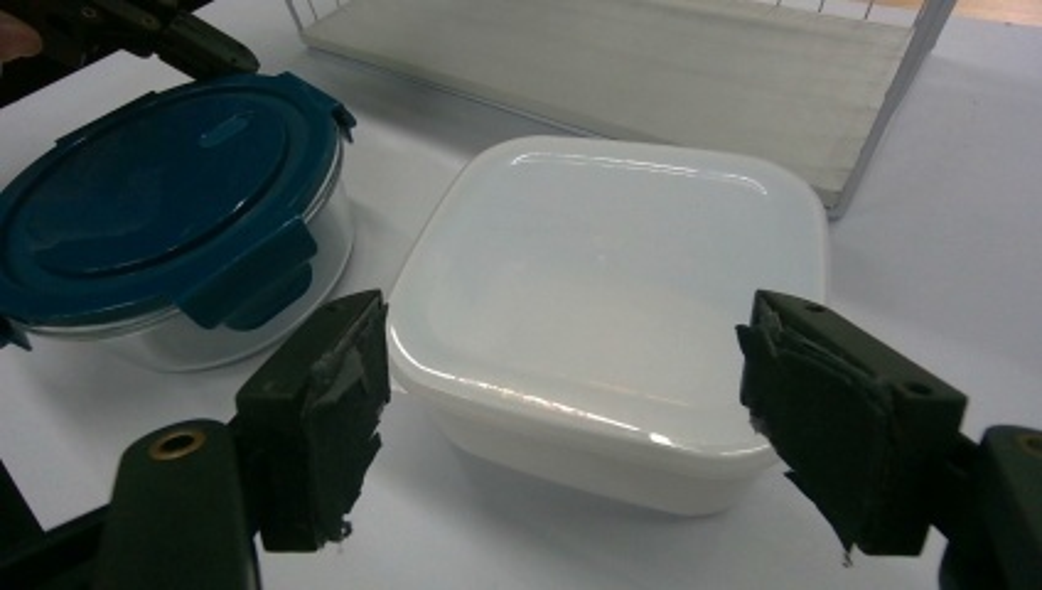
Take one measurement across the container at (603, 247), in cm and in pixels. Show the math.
Real span ≈ 12.4 cm
Opposite edges: (555, 481), (651, 145)
Apparent span = √((651 − 555)² + (481 − 145)²) = 349 px
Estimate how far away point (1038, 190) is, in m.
0.240
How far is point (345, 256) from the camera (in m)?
0.263
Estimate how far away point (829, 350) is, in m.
0.076
